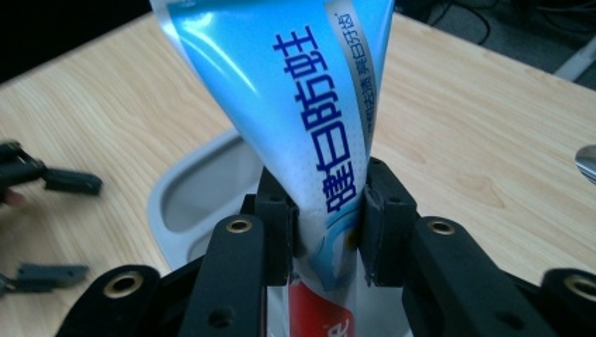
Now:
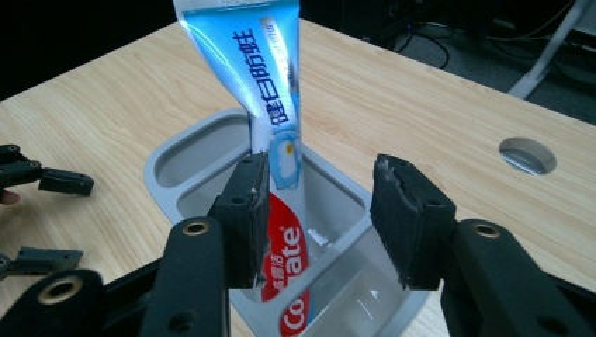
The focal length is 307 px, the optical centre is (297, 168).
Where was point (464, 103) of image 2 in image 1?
[530, 98]
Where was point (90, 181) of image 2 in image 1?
[98, 182]
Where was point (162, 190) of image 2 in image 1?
[169, 235]
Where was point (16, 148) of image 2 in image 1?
[17, 145]
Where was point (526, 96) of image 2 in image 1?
[578, 76]
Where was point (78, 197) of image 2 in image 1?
[86, 197]
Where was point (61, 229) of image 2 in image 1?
[69, 234]
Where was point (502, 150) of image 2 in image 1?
[577, 159]
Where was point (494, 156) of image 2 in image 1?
[568, 168]
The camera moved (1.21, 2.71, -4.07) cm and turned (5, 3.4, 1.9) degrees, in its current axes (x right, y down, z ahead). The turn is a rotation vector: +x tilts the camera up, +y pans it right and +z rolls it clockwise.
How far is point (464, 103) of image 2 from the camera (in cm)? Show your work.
Same point in image 1: (530, 98)
Lens distortion: small
Without the rotation = (530, 98) rotated by (-5, -3.4, -1.9) degrees = (497, 121)
Parallax in x = 497 - 464 = 33 px
Pixels from centre = 497 - 297 = 200 px
Depth = (focal length · move right - pixels from centre · move ahead) / parallax = (307 · 1.21 - 200 · (-4.07)) / 33 = (371.47 - (-814)) / 33 = 1185.47 / 33 = 35.9 cm
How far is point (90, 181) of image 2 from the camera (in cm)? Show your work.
Same point in image 1: (98, 182)
Lens distortion: small
Without the rotation = (98, 182) rotated by (-5, -3.4, -1.9) degrees = (70, 217)
Parallax in y = 217 - 181 = 36 px
Pixels from centre = 217 - 168 = 49 px
Depth = (focal length · move down - pixels from centre · move ahead) / parallax = (307 · 2.71 - 49 · (-4.07)) / 36 = (831.97 - (-199.43)) / 36 = 1031.4 / 36 = 28.7 cm
